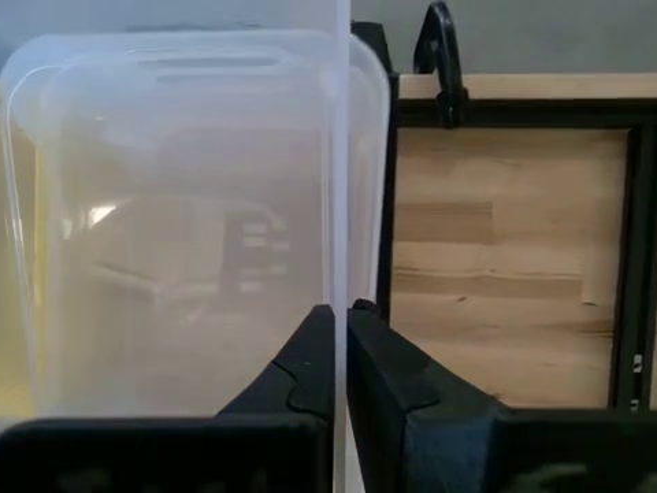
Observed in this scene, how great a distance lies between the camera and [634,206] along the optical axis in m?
0.367

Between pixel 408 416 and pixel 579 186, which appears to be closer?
pixel 408 416

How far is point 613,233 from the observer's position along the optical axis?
38.0 centimetres

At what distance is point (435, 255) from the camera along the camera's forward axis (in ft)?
1.284

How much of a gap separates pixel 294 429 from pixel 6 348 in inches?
12.10

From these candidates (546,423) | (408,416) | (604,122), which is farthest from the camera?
(604,122)

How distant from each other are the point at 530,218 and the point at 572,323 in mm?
96

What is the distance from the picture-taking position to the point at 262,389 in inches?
2.54

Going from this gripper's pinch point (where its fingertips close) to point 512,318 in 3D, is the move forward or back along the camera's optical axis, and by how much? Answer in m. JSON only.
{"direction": "forward", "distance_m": 0.280}

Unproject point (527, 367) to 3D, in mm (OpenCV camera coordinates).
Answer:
(169, 103, 391)

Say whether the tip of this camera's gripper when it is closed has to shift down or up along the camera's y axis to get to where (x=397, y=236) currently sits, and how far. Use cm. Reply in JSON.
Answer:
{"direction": "up", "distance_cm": 2.8}

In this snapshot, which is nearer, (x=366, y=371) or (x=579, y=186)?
(x=366, y=371)

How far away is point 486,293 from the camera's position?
0.390m

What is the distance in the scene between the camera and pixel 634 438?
3.7cm

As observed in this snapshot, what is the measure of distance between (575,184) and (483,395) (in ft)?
1.207

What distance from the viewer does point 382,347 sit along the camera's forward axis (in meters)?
0.082

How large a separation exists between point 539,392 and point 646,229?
6.17 inches

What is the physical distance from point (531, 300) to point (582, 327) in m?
0.047

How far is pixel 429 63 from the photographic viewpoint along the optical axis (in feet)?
1.208

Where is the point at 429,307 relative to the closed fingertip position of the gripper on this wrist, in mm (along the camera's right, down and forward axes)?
(84, 34, 285)

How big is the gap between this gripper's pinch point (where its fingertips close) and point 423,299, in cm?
29.7

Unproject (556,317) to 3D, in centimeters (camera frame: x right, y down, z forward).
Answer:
(19.0, 5.9, 38.7)

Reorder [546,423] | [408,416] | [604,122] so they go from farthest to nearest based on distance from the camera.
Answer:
[604,122], [408,416], [546,423]

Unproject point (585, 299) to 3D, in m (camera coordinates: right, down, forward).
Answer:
(0.212, 0.044, 0.385)

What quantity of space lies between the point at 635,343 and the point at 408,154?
23.7 centimetres

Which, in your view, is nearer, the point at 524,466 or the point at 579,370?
the point at 524,466

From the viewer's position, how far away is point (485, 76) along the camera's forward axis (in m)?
0.368
